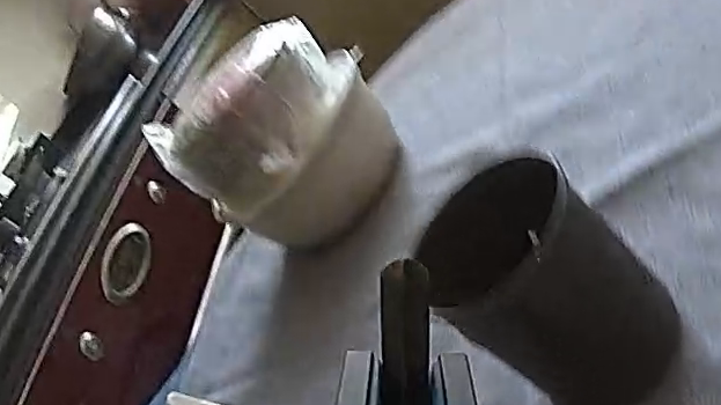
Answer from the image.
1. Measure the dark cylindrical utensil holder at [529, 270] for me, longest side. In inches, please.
4.9 in
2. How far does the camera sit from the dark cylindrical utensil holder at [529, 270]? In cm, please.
25.1 cm
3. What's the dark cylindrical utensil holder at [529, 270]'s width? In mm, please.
68 mm
